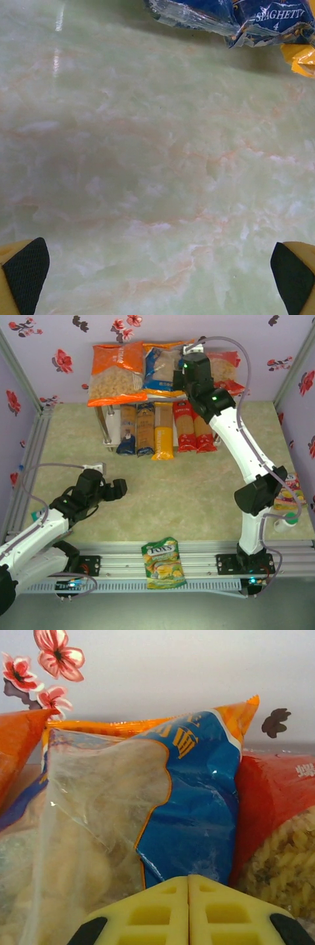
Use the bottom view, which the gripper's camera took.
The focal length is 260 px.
The separation between the fingertips and the blue-and-orange bag @ x=188, y=820 measures 4 cm.
